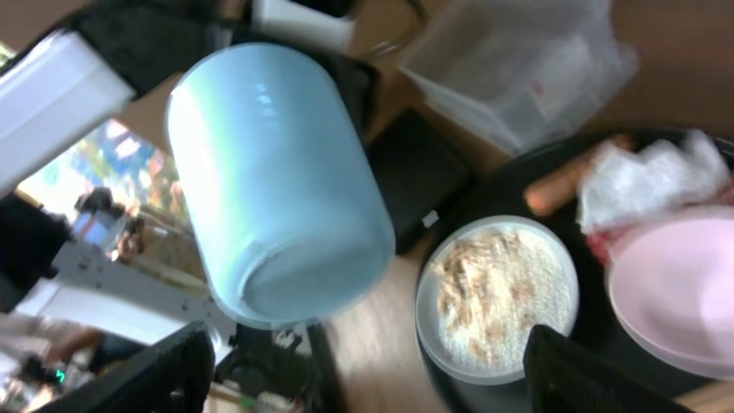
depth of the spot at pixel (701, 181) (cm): 33.8
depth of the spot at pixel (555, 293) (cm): 37.6
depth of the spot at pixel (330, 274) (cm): 13.0
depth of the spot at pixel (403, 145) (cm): 72.4
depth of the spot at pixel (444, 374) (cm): 41.5
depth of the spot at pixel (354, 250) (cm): 12.4
